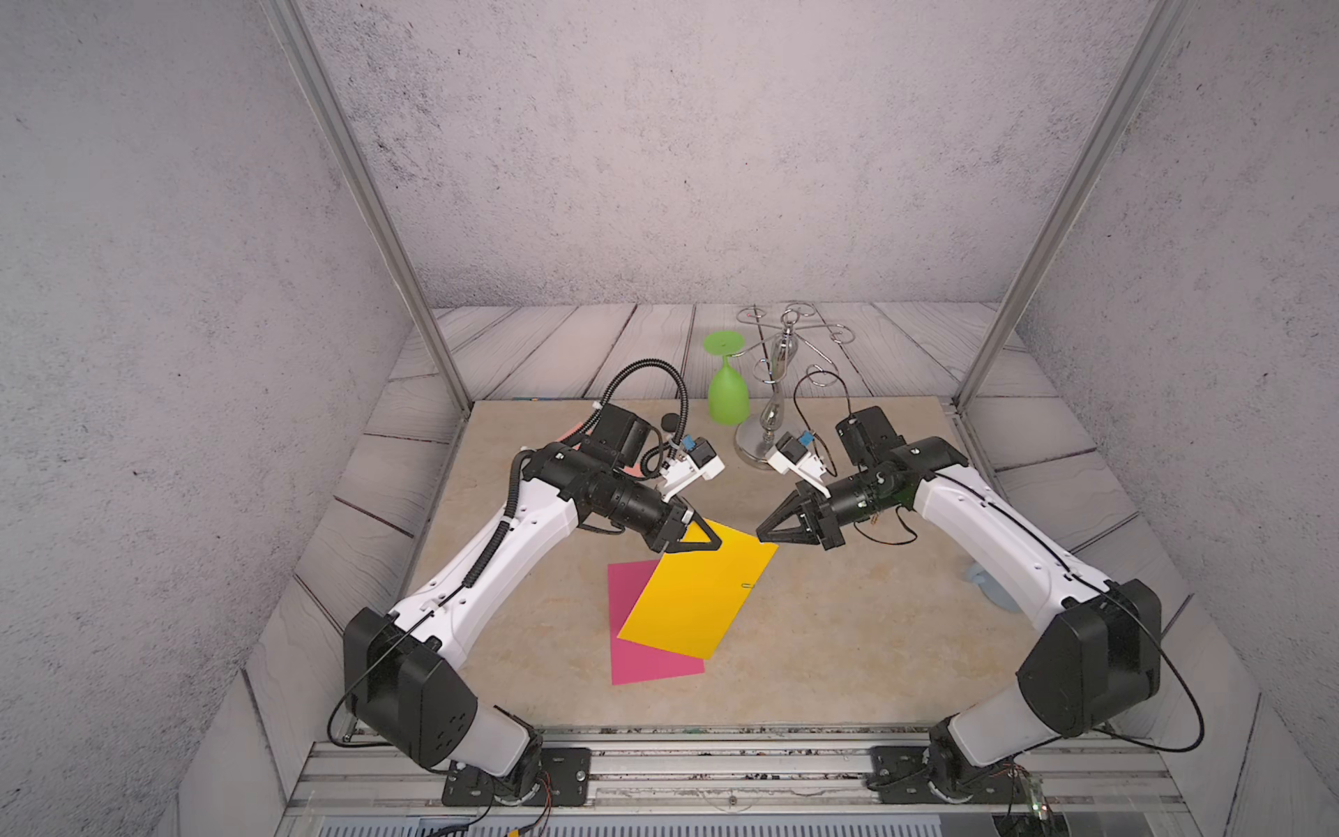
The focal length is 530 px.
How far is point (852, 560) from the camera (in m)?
0.970
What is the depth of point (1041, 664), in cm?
45.8
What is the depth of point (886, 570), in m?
0.957
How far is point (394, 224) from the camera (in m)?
0.941
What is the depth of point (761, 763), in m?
0.761
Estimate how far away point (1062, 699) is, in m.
0.447
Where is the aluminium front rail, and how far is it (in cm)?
(727, 778), 75.8 cm
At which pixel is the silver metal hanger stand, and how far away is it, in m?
(798, 324), 0.925 m
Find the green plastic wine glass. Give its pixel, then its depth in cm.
(728, 404), 101.6 cm
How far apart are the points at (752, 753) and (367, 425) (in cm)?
81.8
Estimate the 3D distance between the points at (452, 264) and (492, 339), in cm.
17.9
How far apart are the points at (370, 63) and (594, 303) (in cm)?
49.3
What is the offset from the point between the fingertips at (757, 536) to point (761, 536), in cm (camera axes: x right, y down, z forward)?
0.4, -0.2, -0.6
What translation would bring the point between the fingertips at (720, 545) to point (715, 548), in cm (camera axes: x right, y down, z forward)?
-0.7, 0.3, -0.6
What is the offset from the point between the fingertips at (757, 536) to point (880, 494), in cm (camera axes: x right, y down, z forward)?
13.3, -6.5, -8.7
